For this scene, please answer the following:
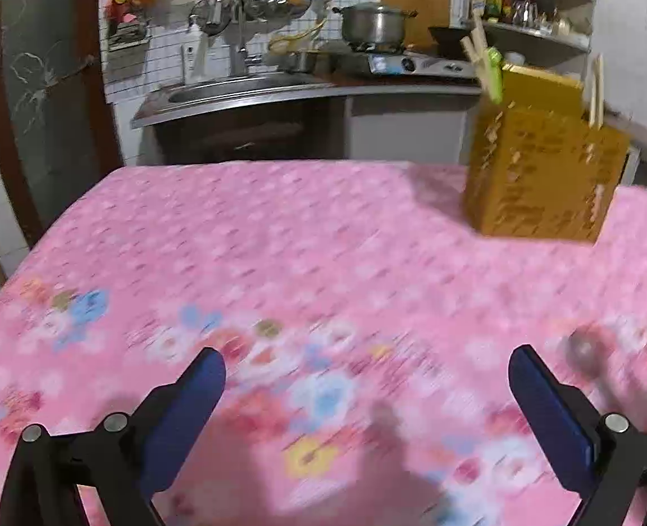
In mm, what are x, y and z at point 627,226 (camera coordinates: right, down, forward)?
(391, -45, 321)

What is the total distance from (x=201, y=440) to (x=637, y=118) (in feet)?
6.77

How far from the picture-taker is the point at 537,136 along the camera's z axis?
243 millimetres

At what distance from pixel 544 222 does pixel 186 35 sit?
1371mm

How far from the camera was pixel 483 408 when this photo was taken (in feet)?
0.56

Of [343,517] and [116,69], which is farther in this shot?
[116,69]

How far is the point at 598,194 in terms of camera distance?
0.27 m

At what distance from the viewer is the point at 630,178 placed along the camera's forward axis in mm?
873

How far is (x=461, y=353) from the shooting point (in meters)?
0.20

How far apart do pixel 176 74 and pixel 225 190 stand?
1.15 meters

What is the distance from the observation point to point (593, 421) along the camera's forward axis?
0.06 m

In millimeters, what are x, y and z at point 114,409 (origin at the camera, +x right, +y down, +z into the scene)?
(-131, 89, 171)

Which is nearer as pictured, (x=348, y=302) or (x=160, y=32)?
(x=348, y=302)

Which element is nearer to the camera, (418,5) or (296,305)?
(296,305)

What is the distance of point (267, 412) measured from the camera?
0.586 feet

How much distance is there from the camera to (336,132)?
3.455ft

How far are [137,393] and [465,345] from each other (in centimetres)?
21.3
